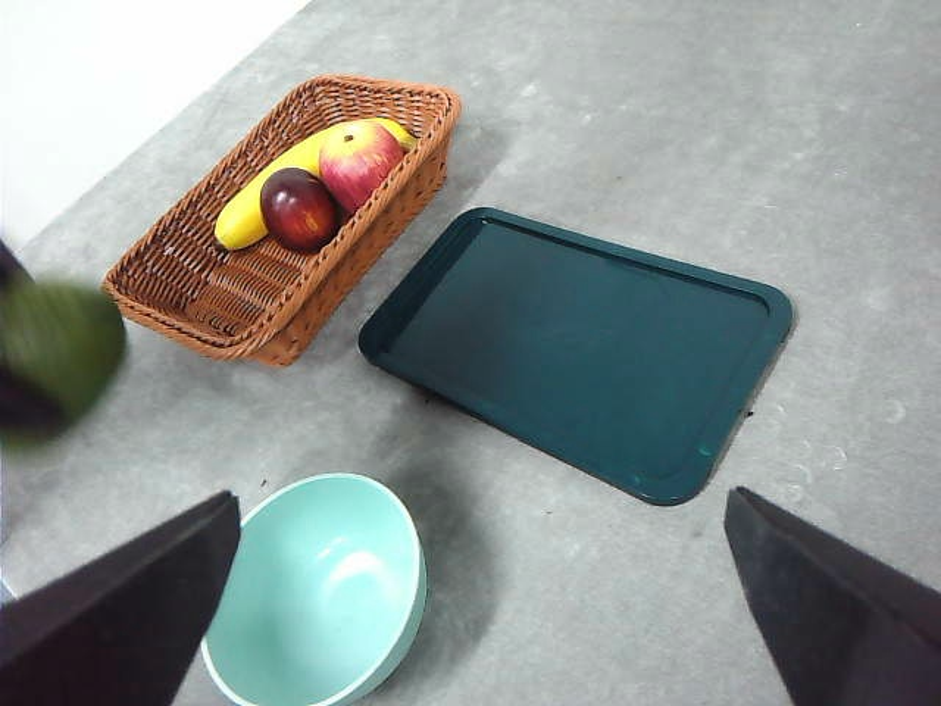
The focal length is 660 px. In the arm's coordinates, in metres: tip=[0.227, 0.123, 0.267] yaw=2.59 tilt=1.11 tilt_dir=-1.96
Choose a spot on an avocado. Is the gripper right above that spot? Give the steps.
Avocado: pixel (59, 344)
Where the gripper would land: below the picture
Gap right in the picture ≈ -0.144 m
Gap up in the picture ≈ 0.082 m
Picture right, in the arm's axes = (cos(yaw), sin(yaw)) = (cos(2.59), sin(2.59)) = (-0.852, 0.524)
Picture up, in the arm's axes = (-sin(yaw), cos(yaw)) = (-0.524, -0.852)
Move = gap right × picture right + gap up × picture up = -0.144 × (-0.852, 0.524) + 0.082 × (-0.524, -0.852) = (0.080, -0.145) m
New position = tip + move = (0.227, 0.123) + (0.080, -0.145) = (0.307, -0.022) m
Length of the move = √(0.080² + (-0.145)²) = 0.166 m
Lined up (within 0.02 m)? 0.166 ≥ 0.02, so no
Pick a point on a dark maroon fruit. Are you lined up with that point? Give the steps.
Dark maroon fruit: pixel (299, 209)
Where the gripper would land: below the picture
Gap right in the picture ≈ -0.203 m
Gap up in the picture ≈ 0.367 m
Picture right, in the arm's axes = (cos(yaw), sin(yaw)) = (cos(2.59), sin(2.59)) = (-0.852, 0.524)
Picture up, in the arm's axes = (-sin(yaw), cos(yaw)) = (-0.524, -0.852)
Move = gap right × picture right + gap up × picture up = -0.203 × (-0.852, 0.524) + 0.367 × (-0.524, -0.852) = (-0.019, -0.419) m
New position = tip + move = (0.227, 0.123) + (-0.019, -0.419) = (0.208, -0.296) m
Length of the move = √((-0.019)² + (-0.419)²) = 0.419 m
Lined up (within 0.02 m)? 0.419 ≥ 0.02, so no
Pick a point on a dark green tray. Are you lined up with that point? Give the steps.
Dark green tray: pixel (581, 344)
Where the gripper would land: below the picture
Gap right in the picture ≈ -0.005 m
Gap up in the picture ≈ 0.233 m
Picture right, in the arm's axes = (cos(yaw), sin(yaw)) = (cos(2.59), sin(2.59)) = (-0.852, 0.524)
Picture up, in the arm's axes = (-sin(yaw), cos(yaw)) = (-0.524, -0.852)
Move = gap right × picture right + gap up × picture up = -0.005 × (-0.852, 0.524) + 0.233 × (-0.524, -0.852) = (-0.118, -0.201) m
New position = tip + move = (0.227, 0.123) + (-0.118, -0.201) = (0.109, -0.078) m
Length of the move = √((-0.118)² + (-0.201)²) = 0.233 m
Lined up (within 0.02 m)? 0.233 ≥ 0.02, so no
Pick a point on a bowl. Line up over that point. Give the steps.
Bowl: pixel (316, 587)
Where the gripper would land: below the picture
Gap right in the picture ≈ -0.173 m
Gap up in the picture ≈ 0.091 m
Picture right, in the arm's axes = (cos(yaw), sin(yaw)) = (cos(2.59), sin(2.59)) = (-0.852, 0.524)
Picture up, in the arm's axes = (-sin(yaw), cos(yaw)) = (-0.524, -0.852)
Move = gap right × picture right + gap up × picture up = -0.173 × (-0.852, 0.524) + 0.091 × (-0.524, -0.852) = (0.100, -0.168) m
New position = tip + move = (0.227, 0.123) + (0.100, -0.168) = (0.327, -0.045) m
Length of the move = √(0.100² + (-0.168)²) = 0.196 m
Lined up before the move (within 0.02 m)? 0.196 ≥ 0.02, so no
